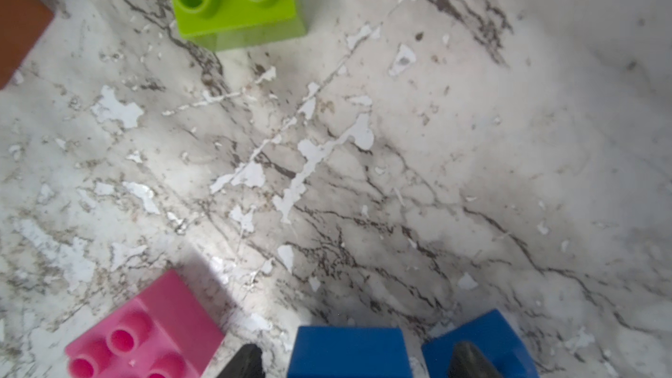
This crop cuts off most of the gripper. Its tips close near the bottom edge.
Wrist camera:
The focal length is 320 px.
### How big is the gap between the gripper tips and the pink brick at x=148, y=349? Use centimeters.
6.4 cm away.

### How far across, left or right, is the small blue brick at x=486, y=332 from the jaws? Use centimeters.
Looks like 4.6 cm to the right.

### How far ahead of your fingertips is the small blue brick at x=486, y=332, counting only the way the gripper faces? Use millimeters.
Still 14 mm.

